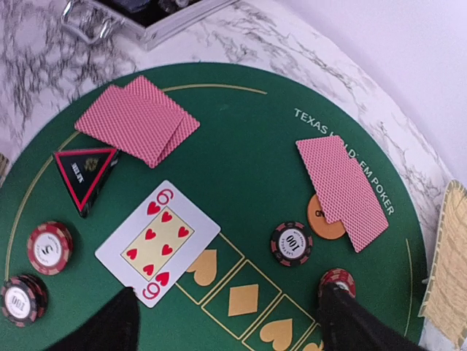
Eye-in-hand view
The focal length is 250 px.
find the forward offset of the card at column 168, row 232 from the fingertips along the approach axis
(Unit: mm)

94 mm

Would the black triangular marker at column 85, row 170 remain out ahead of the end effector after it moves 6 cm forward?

yes

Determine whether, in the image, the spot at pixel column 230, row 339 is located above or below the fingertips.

below

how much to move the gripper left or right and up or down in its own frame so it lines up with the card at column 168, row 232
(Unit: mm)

left 48 mm and down 40 mm

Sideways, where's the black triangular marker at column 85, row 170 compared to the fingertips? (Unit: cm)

left 12.0 cm

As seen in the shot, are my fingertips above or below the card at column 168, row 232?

below

